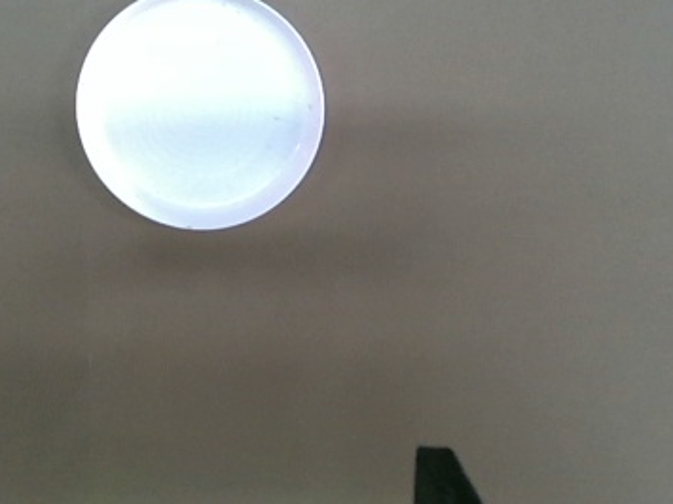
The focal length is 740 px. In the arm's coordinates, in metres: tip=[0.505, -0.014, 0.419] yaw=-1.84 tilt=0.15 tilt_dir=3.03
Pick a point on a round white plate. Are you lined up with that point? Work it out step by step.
Round white plate: pixel (201, 112)
Spot straight below the gripper: (222, 133)
Offset right in the picture ≈ -0.016 m
Offset up in the picture ≈ 0.017 m
Picture right, in the arm's axes = (cos(yaw), sin(yaw)) = (cos(-1.84), sin(-1.84)) = (-0.266, -0.964)
Picture up, in the arm's axes = (-sin(yaw), cos(yaw)) = (0.964, -0.266)
Move = offset right × picture right + offset up × picture up = -0.016 × (-0.266, -0.964) + 0.017 × (0.964, -0.266) = (0.021, 0.011) m
Target = tip + move = (0.505, -0.014) + (0.021, 0.011) = (0.526, -0.003) m
Length of the move = √(0.021² + 0.011²) = 0.024 m
Lined up (within 0.02 m)? 0.024 ≥ 0.02, so no
